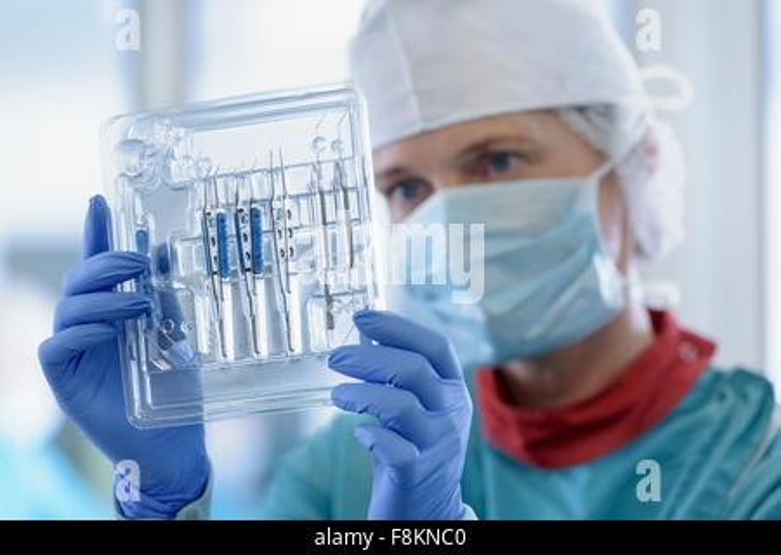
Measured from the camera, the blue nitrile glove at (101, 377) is 102.9 cm away.
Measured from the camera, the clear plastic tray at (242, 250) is 97.7 cm away.
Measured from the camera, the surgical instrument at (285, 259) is 98.1 cm away.
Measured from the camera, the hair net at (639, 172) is 120.8 cm away.
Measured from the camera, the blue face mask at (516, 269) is 114.5 cm away.
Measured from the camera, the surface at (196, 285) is 99.0 cm away.
